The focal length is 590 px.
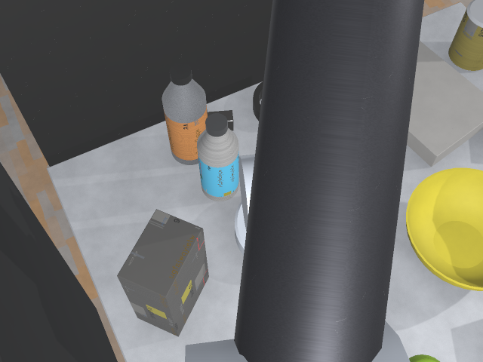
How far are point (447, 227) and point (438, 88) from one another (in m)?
0.25

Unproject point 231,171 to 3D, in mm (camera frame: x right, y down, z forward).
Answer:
(-15, -14, 861)

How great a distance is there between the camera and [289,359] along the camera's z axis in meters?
0.30

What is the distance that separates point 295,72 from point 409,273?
63.6 cm

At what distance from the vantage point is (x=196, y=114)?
33.51 inches

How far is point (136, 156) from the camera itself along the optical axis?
0.97 meters

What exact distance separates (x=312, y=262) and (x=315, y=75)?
0.305 ft

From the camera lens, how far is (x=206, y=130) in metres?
0.80

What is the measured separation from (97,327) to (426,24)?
0.93 metres

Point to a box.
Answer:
(166, 271)

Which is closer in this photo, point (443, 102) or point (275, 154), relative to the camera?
point (275, 154)

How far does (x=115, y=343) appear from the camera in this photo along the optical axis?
1.47 m

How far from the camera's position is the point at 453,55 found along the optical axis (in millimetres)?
1054

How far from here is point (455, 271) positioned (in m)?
0.86

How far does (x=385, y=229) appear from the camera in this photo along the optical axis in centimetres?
30.5

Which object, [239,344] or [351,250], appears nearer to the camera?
[351,250]

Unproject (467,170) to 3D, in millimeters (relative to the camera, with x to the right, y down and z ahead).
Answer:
(335, -15, 879)

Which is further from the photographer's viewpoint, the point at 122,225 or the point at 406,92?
the point at 122,225
